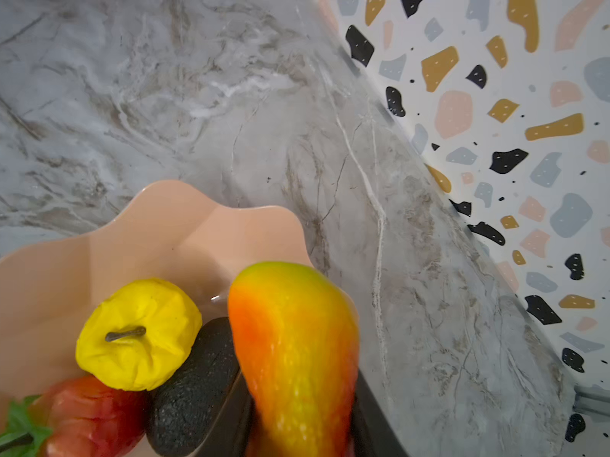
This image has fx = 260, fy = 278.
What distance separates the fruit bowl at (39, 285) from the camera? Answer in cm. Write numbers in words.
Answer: Fifteen centimetres
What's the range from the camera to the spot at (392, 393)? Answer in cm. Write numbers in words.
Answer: Twenty-nine centimetres
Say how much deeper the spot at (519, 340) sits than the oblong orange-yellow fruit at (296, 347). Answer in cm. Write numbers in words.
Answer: Thirty-two centimetres
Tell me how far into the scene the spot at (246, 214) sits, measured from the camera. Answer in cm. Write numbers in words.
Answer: Twenty-two centimetres
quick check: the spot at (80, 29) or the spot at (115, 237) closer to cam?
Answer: The spot at (115, 237)
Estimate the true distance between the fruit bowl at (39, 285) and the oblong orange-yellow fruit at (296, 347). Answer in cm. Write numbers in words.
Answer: Eighteen centimetres
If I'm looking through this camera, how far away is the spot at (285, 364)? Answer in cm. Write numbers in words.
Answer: Seven centimetres
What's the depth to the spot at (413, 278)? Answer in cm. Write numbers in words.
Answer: Thirty-four centimetres
